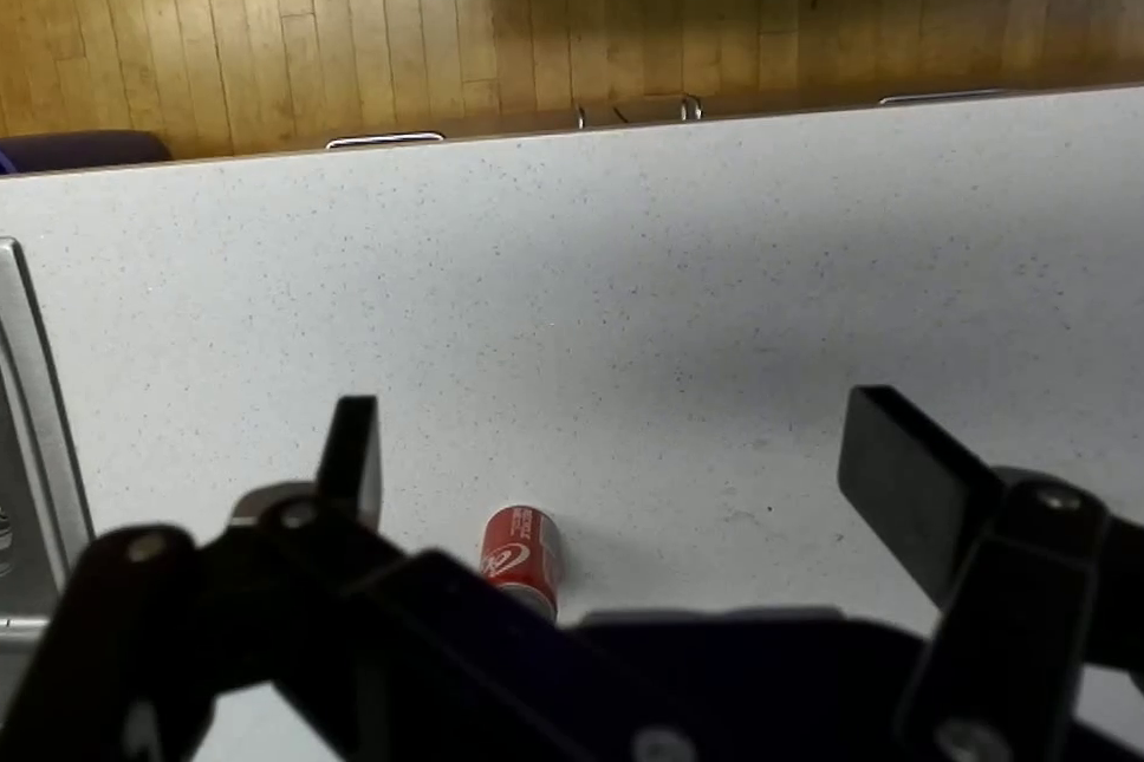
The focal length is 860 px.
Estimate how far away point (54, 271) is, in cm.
65.4
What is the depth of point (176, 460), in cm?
69.0
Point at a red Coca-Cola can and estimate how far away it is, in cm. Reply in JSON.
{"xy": [521, 539], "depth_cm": 62.5}
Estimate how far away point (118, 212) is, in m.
0.63
